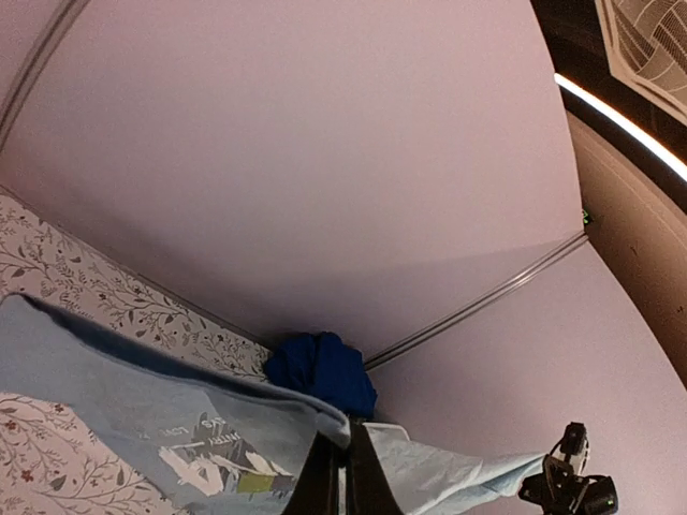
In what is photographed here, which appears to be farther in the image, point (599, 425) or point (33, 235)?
point (599, 425)

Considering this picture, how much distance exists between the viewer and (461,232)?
0.845 metres

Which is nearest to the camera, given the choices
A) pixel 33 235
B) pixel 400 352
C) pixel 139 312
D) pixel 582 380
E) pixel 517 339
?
pixel 33 235

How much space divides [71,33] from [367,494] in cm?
63.4

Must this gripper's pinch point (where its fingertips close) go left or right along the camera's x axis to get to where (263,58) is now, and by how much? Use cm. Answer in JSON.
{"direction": "left", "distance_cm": 11.6}

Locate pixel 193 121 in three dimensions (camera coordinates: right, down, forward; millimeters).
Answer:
(-237, -212, 536)

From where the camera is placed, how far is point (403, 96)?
575 mm

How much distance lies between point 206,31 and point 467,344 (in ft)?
3.403

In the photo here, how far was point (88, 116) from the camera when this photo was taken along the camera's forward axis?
0.474 m

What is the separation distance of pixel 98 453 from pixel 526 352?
3.407 feet

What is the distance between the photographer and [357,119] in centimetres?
59.4

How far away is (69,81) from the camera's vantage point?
1.387ft

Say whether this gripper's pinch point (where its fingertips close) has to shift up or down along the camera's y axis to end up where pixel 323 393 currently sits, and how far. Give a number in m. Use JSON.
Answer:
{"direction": "down", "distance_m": 0.302}

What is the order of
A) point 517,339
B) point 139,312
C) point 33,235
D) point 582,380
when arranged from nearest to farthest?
point 33,235
point 139,312
point 582,380
point 517,339

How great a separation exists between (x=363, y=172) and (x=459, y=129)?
0.667ft

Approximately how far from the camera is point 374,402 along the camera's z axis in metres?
1.028

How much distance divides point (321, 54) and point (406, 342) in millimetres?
920

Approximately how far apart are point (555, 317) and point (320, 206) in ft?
2.441

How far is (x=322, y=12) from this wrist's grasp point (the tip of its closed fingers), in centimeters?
54.1

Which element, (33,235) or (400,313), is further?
(400,313)

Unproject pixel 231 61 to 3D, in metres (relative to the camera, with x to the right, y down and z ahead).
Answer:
(-0.163, -0.286, 0.482)

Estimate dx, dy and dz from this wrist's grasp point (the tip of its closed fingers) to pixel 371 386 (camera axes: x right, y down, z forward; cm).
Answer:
(9.6, 35.7, 96.9)

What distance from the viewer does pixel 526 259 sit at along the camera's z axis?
98.8cm

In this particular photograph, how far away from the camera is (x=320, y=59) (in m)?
0.508

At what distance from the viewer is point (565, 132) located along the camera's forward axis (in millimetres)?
682

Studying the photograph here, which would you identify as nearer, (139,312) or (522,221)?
(139,312)

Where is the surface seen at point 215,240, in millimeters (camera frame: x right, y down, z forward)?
(-255, -24, 717)
